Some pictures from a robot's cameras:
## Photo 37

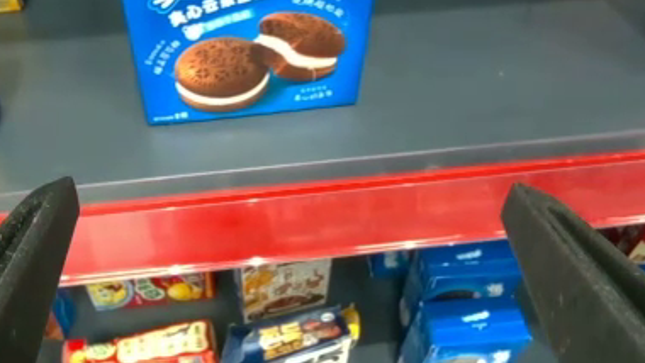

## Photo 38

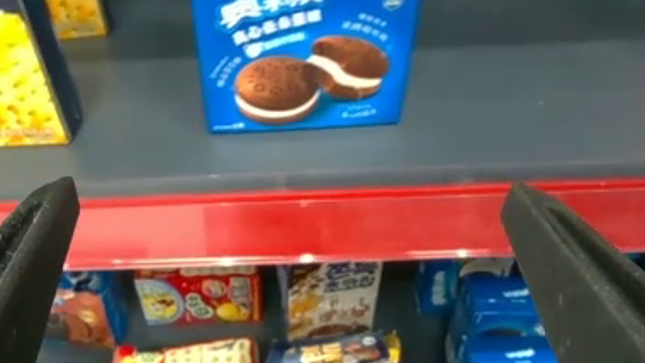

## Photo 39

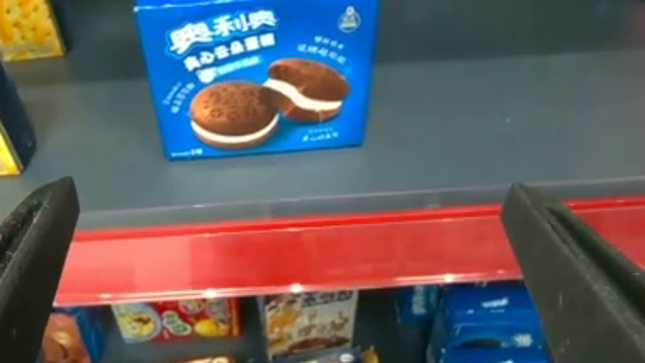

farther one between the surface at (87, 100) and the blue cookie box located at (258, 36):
The surface at (87, 100)
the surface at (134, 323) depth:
0.631 meters
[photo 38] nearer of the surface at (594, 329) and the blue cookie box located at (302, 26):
The surface at (594, 329)
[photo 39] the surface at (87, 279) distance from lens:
0.268 meters
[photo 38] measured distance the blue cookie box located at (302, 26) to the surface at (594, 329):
0.216 meters
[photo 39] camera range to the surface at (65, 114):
0.324 meters
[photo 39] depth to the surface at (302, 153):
0.307 meters
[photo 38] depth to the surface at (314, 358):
0.495 meters
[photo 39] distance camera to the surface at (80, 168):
0.289 meters
